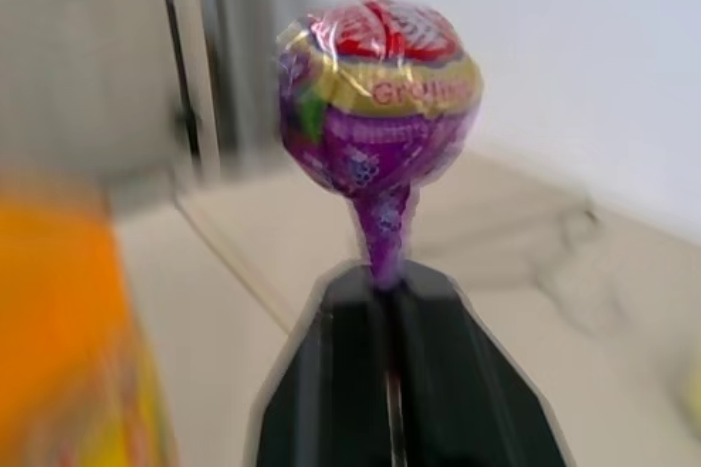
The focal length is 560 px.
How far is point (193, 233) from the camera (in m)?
0.538
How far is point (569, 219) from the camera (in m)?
0.537
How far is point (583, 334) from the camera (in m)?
0.401
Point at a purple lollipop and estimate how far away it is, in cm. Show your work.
Location: (379, 80)
Endpoints: (311, 176), (475, 67)
Size in pixels = √((475 − 311)² + (176 − 67)²) = 197 px
Real size ≈ 3.0 cm
Depth = focal length × real size ÷ size in pixels = 560 × 3.0 ÷ 197 = 8.5 cm
